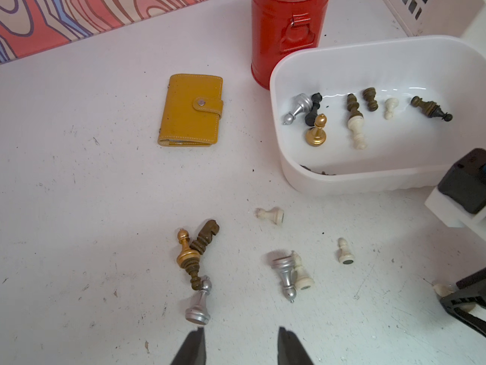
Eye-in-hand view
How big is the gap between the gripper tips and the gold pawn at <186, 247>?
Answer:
~19.0 cm
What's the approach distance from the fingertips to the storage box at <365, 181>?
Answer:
~16.4 cm
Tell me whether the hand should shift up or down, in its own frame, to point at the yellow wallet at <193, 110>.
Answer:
up
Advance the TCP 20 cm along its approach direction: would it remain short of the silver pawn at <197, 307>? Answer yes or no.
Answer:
no
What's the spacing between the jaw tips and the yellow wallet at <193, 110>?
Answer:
~30.1 cm
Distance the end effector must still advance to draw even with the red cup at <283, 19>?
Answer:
~26.9 cm
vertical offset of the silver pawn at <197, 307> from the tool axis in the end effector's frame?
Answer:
down by 11.0 cm
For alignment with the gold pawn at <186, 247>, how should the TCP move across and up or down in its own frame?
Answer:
left by 5.7 cm and down by 7.8 cm
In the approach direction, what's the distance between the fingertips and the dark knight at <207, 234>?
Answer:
~17.0 cm
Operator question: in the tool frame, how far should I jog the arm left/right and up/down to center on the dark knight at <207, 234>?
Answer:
left by 3.4 cm and down by 6.7 cm
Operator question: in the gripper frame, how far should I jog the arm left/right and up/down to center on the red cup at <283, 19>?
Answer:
right by 4.9 cm and up by 13.1 cm
